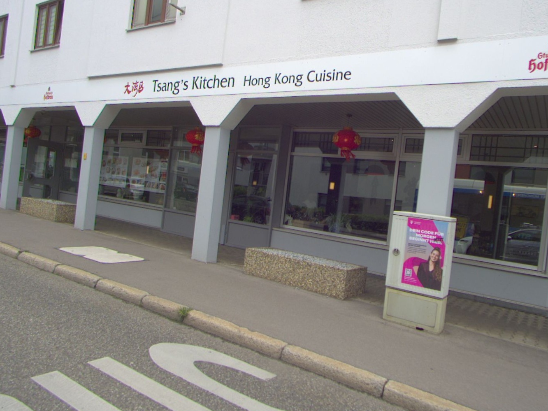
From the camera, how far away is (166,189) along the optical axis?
12282 millimetres

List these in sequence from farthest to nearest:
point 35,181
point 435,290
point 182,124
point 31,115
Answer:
1. point 35,181
2. point 31,115
3. point 182,124
4. point 435,290

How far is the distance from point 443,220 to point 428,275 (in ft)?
2.26

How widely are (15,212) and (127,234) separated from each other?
4235 millimetres

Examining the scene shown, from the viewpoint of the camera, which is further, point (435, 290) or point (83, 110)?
point (83, 110)

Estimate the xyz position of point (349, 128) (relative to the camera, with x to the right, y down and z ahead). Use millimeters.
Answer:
(1445, -1415, 7650)

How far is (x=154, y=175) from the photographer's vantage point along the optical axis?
13125 mm

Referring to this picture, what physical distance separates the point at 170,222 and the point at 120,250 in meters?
3.88

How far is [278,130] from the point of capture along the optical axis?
10.5 meters

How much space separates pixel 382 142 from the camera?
9801 millimetres

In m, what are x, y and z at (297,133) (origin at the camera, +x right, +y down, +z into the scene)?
(0.60, -1.70, 10.03)

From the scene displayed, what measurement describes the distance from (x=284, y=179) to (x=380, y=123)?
2.80 m

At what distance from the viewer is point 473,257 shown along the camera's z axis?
7.33 m

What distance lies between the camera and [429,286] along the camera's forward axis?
4936 millimetres

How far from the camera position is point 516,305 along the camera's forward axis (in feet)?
21.8

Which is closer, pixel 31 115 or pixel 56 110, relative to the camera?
pixel 56 110

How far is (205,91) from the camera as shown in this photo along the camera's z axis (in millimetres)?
8051

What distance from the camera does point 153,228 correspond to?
41.3ft

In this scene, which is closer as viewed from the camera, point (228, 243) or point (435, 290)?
point (435, 290)

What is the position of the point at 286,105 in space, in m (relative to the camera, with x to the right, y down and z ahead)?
(0.25, -1.83, 7.72)

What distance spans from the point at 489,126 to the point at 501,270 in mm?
2533

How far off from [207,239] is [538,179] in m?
11.4

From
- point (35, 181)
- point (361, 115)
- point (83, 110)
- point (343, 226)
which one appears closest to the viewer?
point (361, 115)
